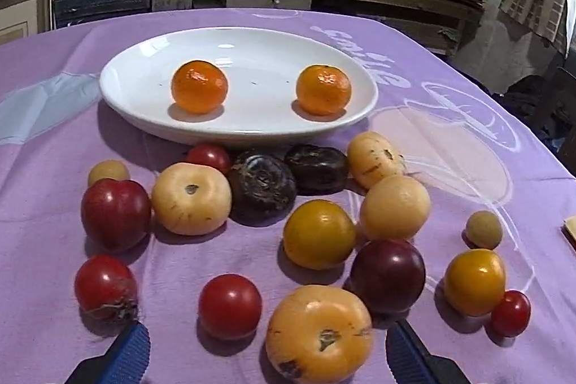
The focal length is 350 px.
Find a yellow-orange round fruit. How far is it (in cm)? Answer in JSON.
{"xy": [318, 233], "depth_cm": 17.3}
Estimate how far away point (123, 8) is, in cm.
106.9
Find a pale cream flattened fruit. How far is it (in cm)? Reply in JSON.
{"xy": [191, 197], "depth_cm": 18.6}
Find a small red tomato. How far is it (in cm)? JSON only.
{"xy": [229, 306], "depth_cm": 14.5}
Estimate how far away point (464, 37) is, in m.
1.44
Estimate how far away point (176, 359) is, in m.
0.15
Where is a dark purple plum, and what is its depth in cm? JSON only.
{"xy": [387, 275], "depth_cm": 16.0}
